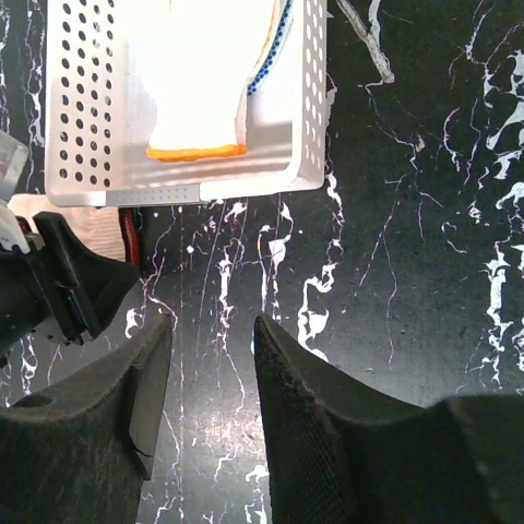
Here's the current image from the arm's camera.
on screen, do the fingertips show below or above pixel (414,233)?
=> below
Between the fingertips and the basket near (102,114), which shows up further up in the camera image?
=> the basket near (102,114)
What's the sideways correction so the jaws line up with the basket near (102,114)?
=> 0.10 m left
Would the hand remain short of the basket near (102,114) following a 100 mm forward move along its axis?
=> yes
